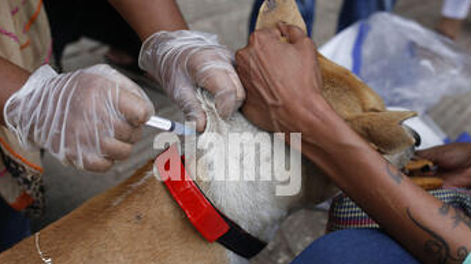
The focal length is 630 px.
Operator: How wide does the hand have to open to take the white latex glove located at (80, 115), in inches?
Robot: about 3.9 in
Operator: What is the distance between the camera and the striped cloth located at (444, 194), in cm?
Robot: about 75.9 cm
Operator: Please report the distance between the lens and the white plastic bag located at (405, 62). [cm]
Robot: about 136.6 cm
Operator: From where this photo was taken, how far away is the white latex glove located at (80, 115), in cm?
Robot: about 63.3 cm
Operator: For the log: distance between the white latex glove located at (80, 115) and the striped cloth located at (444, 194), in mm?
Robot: about 436 mm
